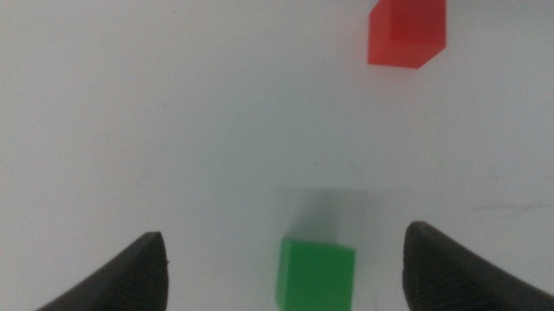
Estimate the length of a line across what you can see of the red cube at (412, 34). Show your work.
Real size ≈ 7.0 cm
Edge pixels: (369, 34), (446, 34)
Size in the image = 446 − 369 = 77 px
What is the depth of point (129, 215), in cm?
32.2
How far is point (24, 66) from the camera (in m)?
0.330
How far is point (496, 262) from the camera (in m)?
0.351
